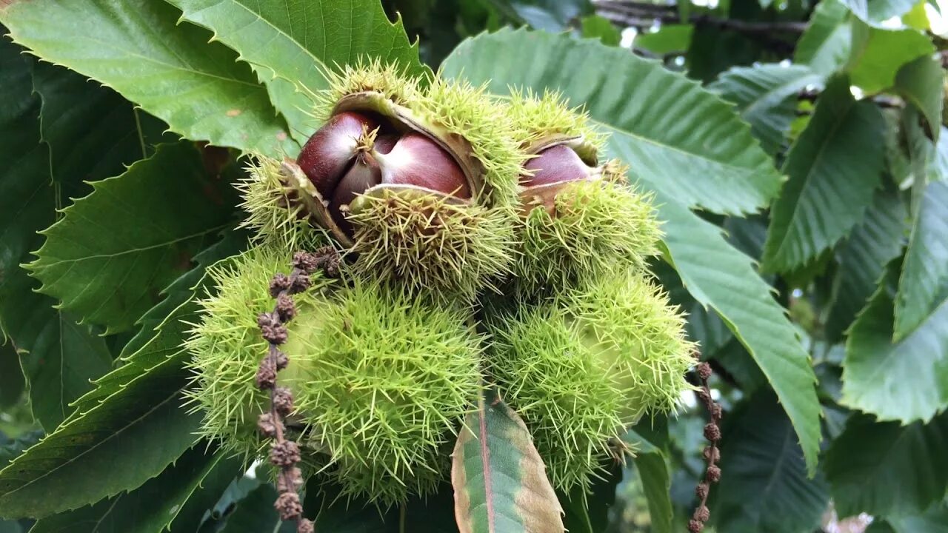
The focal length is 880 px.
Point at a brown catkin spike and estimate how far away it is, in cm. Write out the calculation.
Position in the image: (284, 394)
Edge pixels: (281, 517), (296, 252)
Size in the image = sqrt((296 - 281)**2 + (517 - 252)**2) = 265 px
True size ~ 6.9 cm
Depth = focal length * true size / size in the image = 880 * 6.9 / 265 = 22.9 cm
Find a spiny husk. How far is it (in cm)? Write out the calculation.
Position in the image: (425, 215)
Edge pixels: (396, 69), (464, 299)
Size in the image = sqrt((464 - 396)**2 + (299 - 69)**2) = 240 px
True size ~ 7.4 cm
Depth = focal length * true size / size in the image = 880 * 7.4 / 240 = 27.1 cm
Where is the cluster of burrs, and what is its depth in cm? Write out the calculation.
Position in the image: (442, 286)
Edge pixels: (203, 309), (646, 267)
Size in the image = sqrt((646 - 203)**2 + (309 - 267)**2) = 445 px
True size ~ 13.8 cm
Depth = focal length * true size / size in the image = 880 * 13.8 / 445 = 27.3 cm
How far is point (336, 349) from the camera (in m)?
0.248
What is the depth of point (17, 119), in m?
0.363
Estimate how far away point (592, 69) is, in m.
0.401
